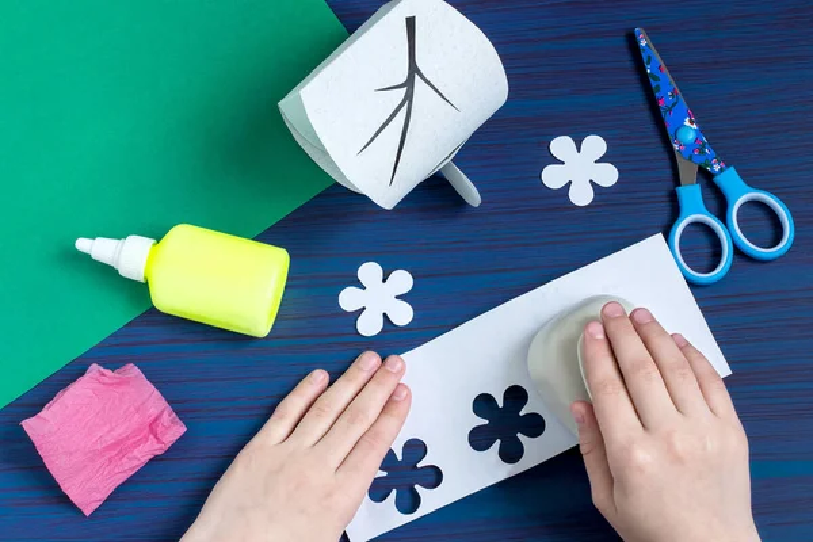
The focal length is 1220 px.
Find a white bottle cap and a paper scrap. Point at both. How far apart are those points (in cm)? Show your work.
White bottle cap: pixel (119, 254), depth ≈ 60.2 cm
Paper scrap: pixel (102, 432), depth ≈ 60.9 cm
Difference across the image ≈ 9.0 cm
Depth difference = 60.9 − 60.2 = 0.7 cm
Straight-line distance = √(difference across the image² + depth difference²) = √(9.0² + 0.7²) = 9.0 cm
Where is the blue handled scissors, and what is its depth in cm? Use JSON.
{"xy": [722, 178], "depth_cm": 62.7}
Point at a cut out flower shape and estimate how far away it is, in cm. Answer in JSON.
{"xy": [504, 424], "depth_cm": 62.6}
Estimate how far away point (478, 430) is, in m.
0.626
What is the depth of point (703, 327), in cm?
62.7
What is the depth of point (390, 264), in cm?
63.2
